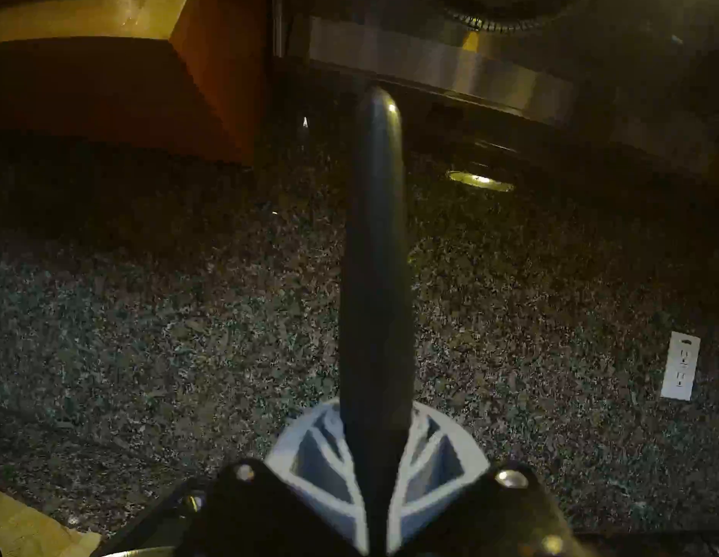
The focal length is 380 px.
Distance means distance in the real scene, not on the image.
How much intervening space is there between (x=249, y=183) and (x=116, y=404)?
381 millimetres

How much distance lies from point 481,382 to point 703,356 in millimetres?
425

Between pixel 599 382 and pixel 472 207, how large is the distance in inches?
13.48

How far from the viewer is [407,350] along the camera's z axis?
98 millimetres

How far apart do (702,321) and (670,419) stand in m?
0.182

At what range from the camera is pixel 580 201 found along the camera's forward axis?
1.844ft

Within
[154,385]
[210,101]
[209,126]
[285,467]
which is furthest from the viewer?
[154,385]

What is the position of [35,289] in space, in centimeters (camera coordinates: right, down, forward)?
(-50.6, 1.3, 52.7)

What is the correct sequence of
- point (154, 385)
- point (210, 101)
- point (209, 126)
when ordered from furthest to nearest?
1. point (154, 385)
2. point (209, 126)
3. point (210, 101)

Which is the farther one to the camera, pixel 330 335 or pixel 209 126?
pixel 330 335

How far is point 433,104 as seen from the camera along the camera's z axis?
535 millimetres

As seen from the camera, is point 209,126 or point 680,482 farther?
point 680,482

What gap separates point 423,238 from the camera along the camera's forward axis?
1.803ft

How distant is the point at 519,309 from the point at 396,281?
0.505 m

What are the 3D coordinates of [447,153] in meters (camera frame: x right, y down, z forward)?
(0.133, -0.191, 0.561)

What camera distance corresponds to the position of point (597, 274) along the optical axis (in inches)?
21.79

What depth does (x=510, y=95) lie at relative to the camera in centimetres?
50.9

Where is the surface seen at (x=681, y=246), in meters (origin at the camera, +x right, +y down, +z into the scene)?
(0.553, -0.060, 0.562)

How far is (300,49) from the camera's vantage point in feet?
1.672

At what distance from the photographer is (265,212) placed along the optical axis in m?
0.546

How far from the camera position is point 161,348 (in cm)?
52.6

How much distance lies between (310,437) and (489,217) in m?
0.525
